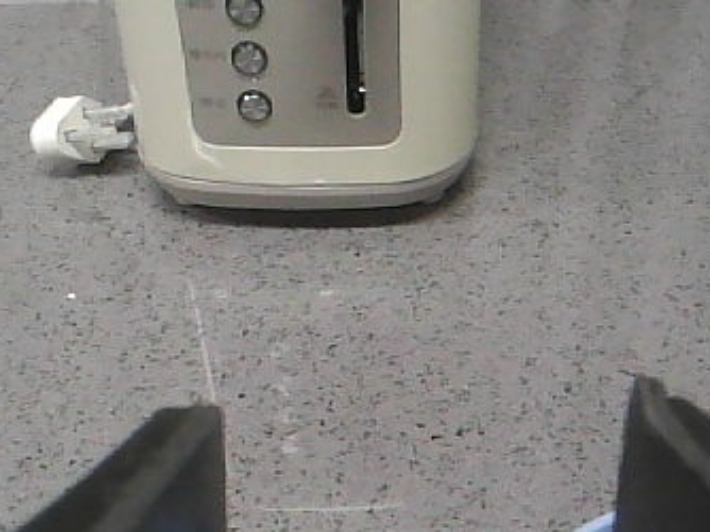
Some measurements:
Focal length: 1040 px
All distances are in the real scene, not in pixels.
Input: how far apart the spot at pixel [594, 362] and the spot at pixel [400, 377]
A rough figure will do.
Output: About 71 millimeters.
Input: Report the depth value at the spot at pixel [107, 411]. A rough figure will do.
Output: About 372 millimeters.
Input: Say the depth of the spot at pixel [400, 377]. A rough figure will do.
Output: About 378 millimeters.
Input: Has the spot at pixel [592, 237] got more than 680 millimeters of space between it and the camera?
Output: No.
